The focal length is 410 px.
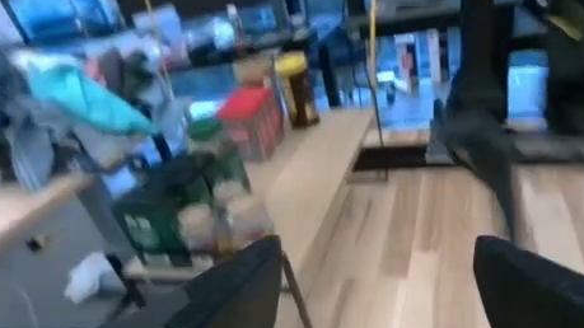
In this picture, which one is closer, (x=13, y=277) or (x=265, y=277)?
(x=265, y=277)

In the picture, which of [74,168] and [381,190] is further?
[74,168]

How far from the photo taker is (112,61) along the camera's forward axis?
4.729ft

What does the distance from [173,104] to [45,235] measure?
164.6cm

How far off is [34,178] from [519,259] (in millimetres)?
1280

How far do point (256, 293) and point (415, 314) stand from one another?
455mm

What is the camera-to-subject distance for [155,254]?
0.419m

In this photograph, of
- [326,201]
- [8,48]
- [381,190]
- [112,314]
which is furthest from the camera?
[112,314]

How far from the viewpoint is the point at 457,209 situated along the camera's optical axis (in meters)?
0.628

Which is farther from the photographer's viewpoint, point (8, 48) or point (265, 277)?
point (8, 48)

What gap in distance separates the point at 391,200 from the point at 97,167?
87.1 centimetres

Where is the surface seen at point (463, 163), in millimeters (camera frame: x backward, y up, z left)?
(-279, 0, -121)

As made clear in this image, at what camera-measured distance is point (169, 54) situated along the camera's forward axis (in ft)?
8.247

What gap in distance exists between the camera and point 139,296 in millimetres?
466

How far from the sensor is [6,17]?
11.813 ft

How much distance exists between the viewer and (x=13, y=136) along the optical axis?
3.740 feet

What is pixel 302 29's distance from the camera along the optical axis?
235.7 cm

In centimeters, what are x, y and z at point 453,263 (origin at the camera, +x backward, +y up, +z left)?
(-52.8, -13.5, -21.9)

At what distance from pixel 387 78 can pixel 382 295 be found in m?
2.472

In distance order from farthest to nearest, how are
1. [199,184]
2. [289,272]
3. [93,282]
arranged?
[93,282] > [199,184] > [289,272]

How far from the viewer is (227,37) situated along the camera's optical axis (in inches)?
105.94

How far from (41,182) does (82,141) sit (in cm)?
16.1

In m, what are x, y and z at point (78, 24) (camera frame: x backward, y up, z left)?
(-3.660, 1.140, 1.743)
